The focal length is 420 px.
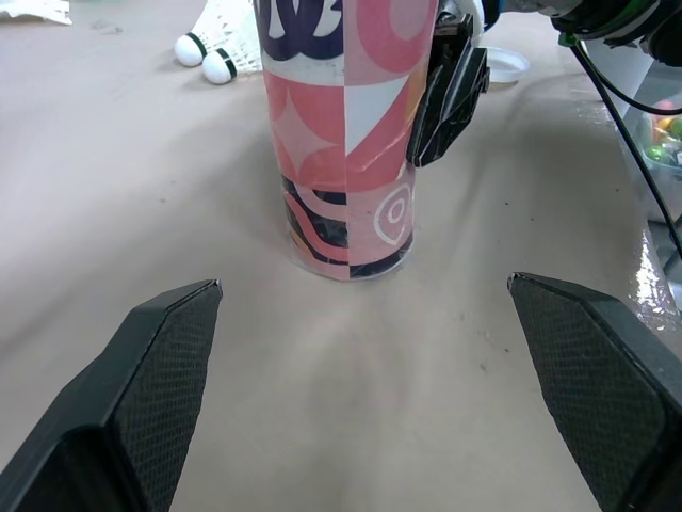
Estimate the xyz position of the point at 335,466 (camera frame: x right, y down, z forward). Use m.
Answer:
(-0.003, 0.071, 0.140)

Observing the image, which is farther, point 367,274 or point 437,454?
point 367,274

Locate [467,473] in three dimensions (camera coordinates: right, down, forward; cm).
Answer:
(4.2, 7.3, 14.0)

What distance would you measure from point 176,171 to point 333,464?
0.648 ft

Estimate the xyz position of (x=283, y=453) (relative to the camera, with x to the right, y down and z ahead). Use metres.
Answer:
(-0.020, 0.067, 0.141)

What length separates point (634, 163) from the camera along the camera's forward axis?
28.7 centimetres

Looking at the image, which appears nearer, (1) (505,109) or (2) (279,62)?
(2) (279,62)

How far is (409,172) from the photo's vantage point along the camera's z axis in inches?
6.89

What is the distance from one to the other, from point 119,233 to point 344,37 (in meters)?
0.158

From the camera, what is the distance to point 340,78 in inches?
5.30

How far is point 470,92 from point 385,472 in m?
0.151

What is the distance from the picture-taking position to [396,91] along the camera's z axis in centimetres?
14.3

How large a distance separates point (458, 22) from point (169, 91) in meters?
0.242

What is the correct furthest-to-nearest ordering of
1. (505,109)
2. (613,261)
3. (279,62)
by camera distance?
(505,109), (613,261), (279,62)

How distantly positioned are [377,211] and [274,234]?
0.069 metres

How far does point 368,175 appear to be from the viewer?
0.161 metres

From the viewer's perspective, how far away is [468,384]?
16.4 cm

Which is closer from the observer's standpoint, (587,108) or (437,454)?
(437,454)

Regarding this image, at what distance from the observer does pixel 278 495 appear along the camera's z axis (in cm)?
13.1

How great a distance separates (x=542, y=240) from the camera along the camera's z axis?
226mm

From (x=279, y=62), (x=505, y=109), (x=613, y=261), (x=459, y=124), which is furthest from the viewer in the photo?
(x=505, y=109)

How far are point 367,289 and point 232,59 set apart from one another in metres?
0.253

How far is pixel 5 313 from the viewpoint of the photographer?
0.586 ft
